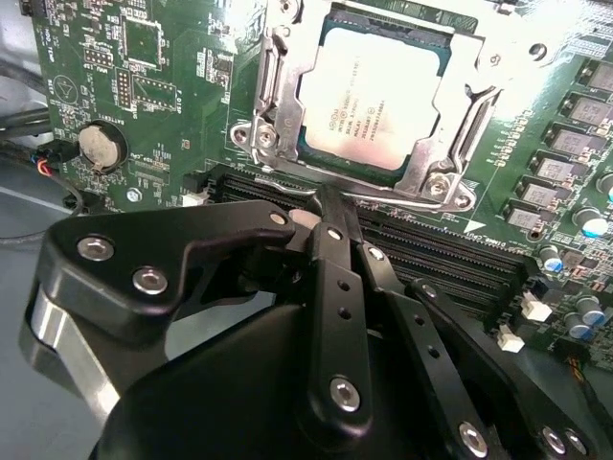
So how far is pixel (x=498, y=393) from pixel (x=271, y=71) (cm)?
12.4 centimeters
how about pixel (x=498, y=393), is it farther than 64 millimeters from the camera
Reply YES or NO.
YES
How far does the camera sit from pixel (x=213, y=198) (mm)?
167 millimeters
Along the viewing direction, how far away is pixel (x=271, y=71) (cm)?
13.9 centimeters
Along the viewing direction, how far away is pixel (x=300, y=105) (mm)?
141 millimeters
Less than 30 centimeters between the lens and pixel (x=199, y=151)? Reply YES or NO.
YES
